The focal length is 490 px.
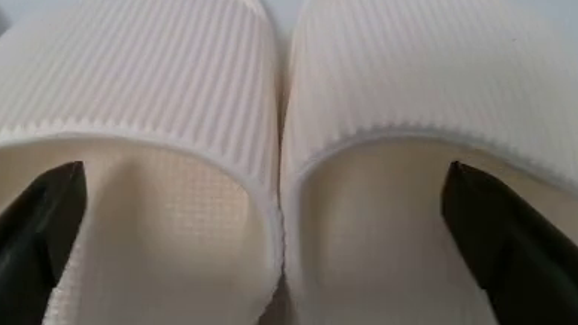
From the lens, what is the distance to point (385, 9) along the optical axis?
0.487 feet

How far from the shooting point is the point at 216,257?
0.532 ft

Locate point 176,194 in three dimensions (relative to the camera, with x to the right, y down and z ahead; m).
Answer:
(-0.039, 0.011, 0.165)

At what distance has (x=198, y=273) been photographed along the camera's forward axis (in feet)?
0.523

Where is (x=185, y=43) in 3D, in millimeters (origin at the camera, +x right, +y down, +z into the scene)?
(-28, -31, 129)

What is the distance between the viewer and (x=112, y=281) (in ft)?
0.501

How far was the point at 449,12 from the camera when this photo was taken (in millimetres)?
147

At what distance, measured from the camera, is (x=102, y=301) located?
14.9 centimetres

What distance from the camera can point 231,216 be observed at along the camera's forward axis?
16.6cm

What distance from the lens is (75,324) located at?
14.4 cm

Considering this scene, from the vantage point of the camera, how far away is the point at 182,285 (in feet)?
0.515
